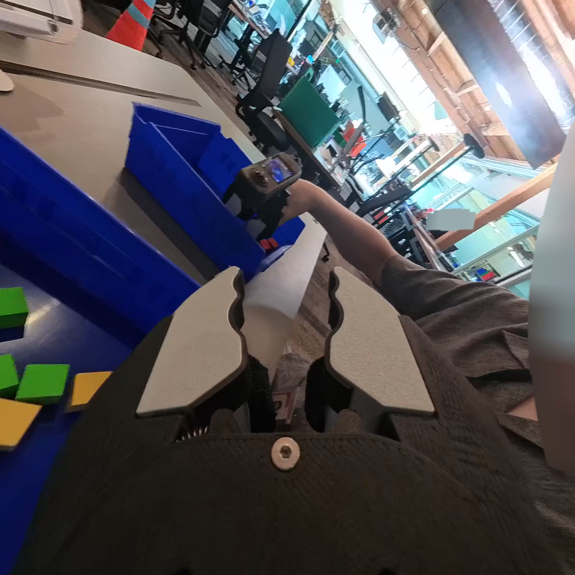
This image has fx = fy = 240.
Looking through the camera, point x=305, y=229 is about 31.7 inches away.
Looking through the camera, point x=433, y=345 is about 3.1 inches away.
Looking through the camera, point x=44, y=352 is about 8.4 inches away.
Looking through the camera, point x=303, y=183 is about 16.6 inches away.
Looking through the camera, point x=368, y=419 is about 2.6 inches away.
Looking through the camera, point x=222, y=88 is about 137.5 inches away.
